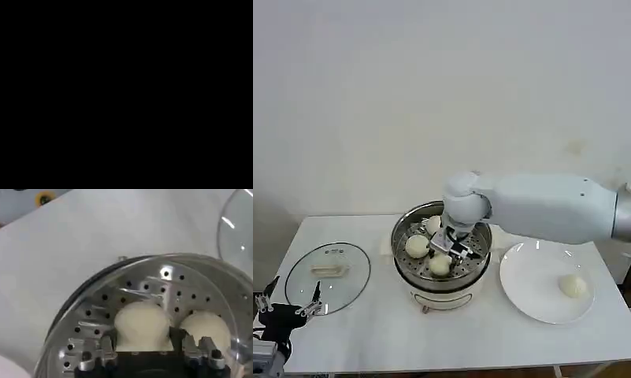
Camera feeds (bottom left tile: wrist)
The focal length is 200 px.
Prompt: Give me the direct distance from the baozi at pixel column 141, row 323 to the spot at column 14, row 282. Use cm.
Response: They're about 28.2 cm apart.

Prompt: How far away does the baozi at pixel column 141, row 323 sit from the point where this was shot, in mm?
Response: It's roughly 176 mm from the lens.

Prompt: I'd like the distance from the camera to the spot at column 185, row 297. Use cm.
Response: About 27.4 cm from the camera.

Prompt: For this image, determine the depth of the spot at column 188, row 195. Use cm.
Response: It's about 41.9 cm away.

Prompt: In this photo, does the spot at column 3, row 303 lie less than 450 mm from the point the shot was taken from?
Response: yep

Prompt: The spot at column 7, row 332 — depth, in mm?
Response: It's 359 mm away.

